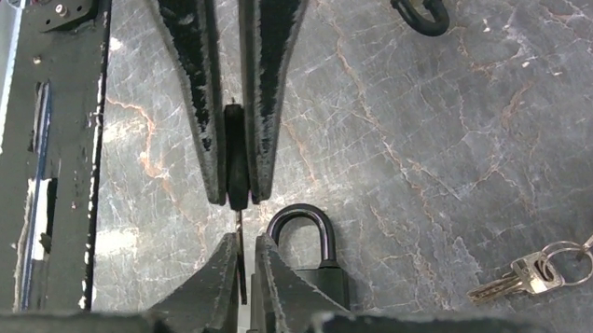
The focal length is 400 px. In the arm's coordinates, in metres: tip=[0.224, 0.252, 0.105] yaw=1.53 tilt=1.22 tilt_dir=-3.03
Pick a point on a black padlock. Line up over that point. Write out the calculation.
Black padlock: pixel (328, 277)
Going straight down, the gripper lands at: (311, 271)
Error right in the picture ≈ 0.015 m
Error up in the picture ≈ -0.006 m
Picture right, in the arm's axes = (cos(yaw), sin(yaw)) = (cos(1.53), sin(1.53)) = (0.041, 0.999)
Picture up, in the arm's axes = (-sin(yaw), cos(yaw)) = (-0.999, 0.041)
Move = error right × picture right + error up × picture up = 0.015 × (0.041, 0.999) + (-0.006) × (-0.999, 0.041) = (0.007, 0.015) m
Goal = tip + move = (0.224, 0.252) + (0.007, 0.015) = (0.231, 0.267) m
Distance to move = √(0.007² + 0.015²) = 0.017 m
Lined up before moving (within 0.02 m)? 0.017 < 0.02, so yes
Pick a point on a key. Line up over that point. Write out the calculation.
Key: pixel (534, 277)
Going straight down, the gripper lands at: (311, 271)
Error right in the picture ≈ 0.110 m
Error up in the picture ≈ -0.009 m
Picture right, in the arm's axes = (cos(yaw), sin(yaw)) = (cos(1.53), sin(1.53)) = (0.041, 0.999)
Picture up, in the arm's axes = (-sin(yaw), cos(yaw)) = (-0.999, 0.041)
Move = error right × picture right + error up × picture up = 0.110 × (0.041, 0.999) + (-0.009) × (-0.999, 0.041) = (0.014, 0.110) m
Goal = tip + move = (0.224, 0.252) + (0.014, 0.110) = (0.238, 0.362) m
Distance to move = √(0.014² + 0.110²) = 0.111 m
Lined up before moving (within 0.02 m)? 0.111 ≥ 0.02, so no
